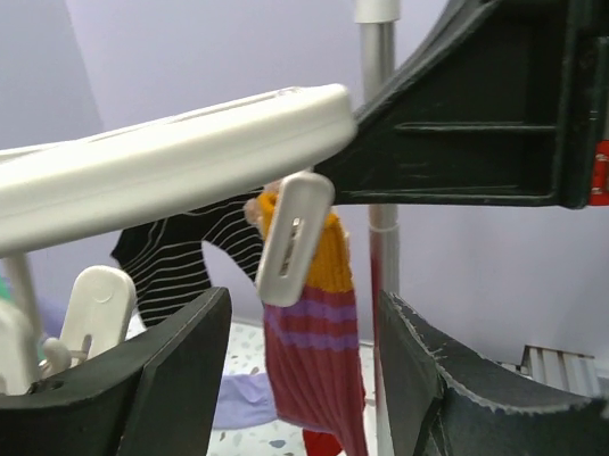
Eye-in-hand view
From the viewpoint of this photo, pixel (554,191) is 130 millimeters away.
Along the camera's viewing axis, pixel (371,428) is 594 millimeters out.
The segment joining pixel (554,191) and pixel (583,130) has a length of 19 millimeters.
